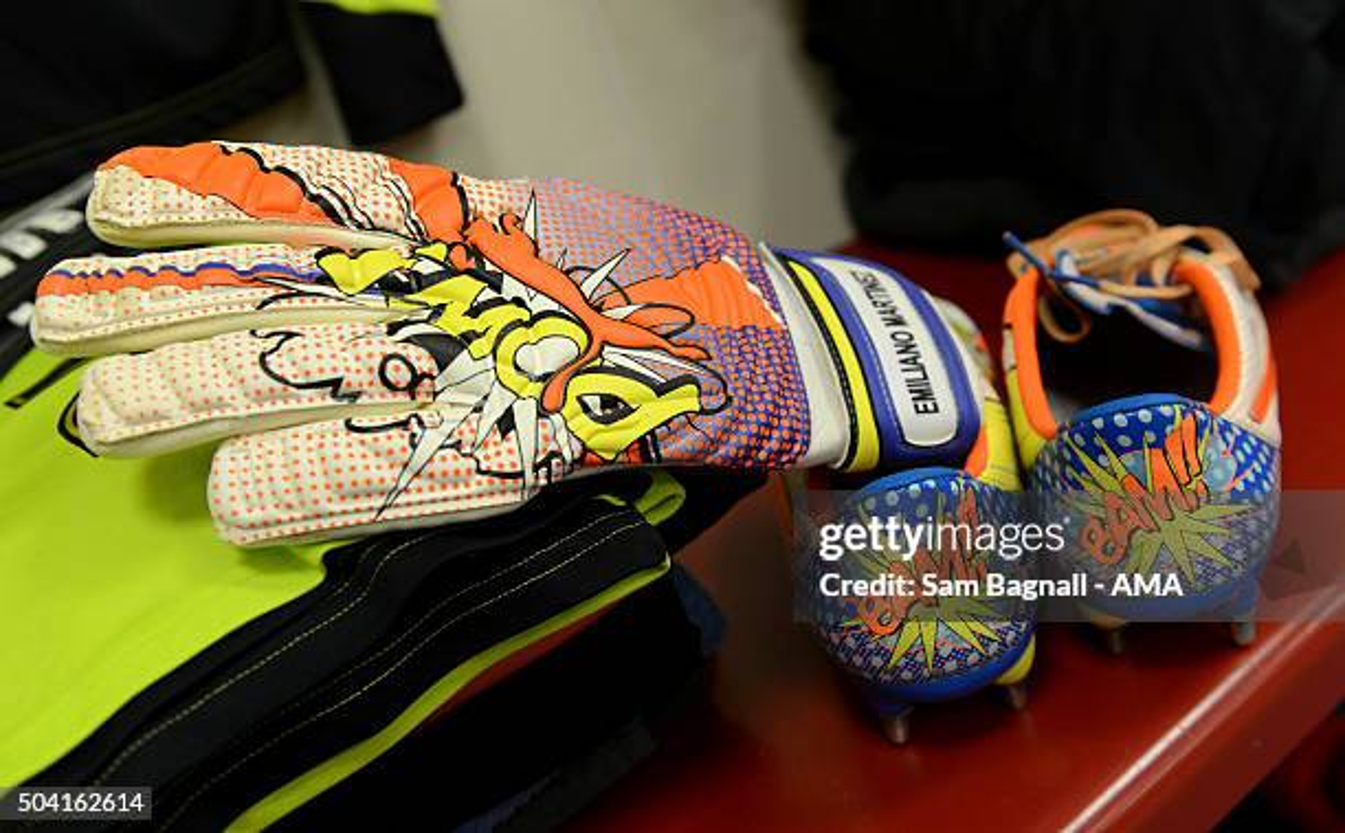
Question: Measured side to side, is the glove finger seen at (258, 385) larger than 1.2 cm? True or false?
Answer: true

Question: How much length does the glove finger seen at (258, 385) have? Round it.
Answer: roughly 10 cm

Question: how wide is the pair of football boots seen at (1056, 471), more than 36 cm? True or false?
Answer: false

